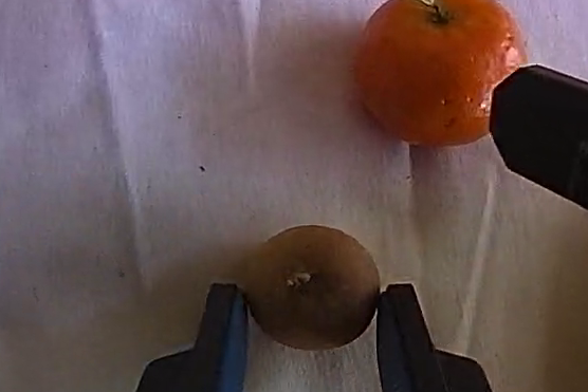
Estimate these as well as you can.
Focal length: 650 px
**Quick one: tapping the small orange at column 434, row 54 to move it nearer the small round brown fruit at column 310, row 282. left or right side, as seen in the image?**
Right

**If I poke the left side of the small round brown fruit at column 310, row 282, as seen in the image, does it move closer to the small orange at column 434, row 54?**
Yes

